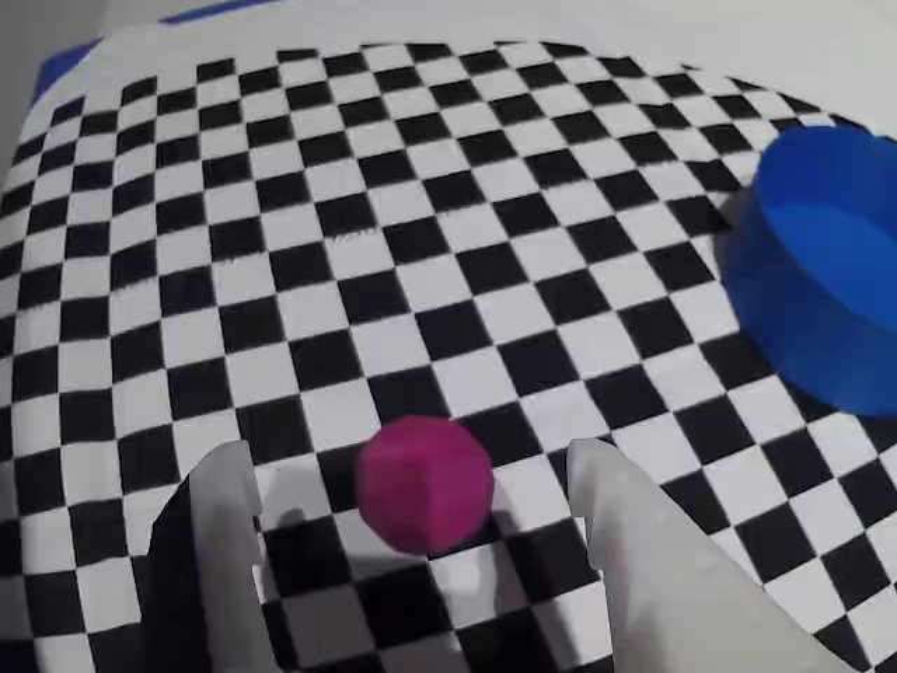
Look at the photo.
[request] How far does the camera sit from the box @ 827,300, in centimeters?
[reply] Roughly 20.0 cm.
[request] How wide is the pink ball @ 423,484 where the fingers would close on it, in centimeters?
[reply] 3.3 cm or so.
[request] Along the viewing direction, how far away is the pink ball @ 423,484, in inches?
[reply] Approximately 6.9 in.
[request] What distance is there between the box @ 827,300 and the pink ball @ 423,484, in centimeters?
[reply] Approximately 12.1 cm.
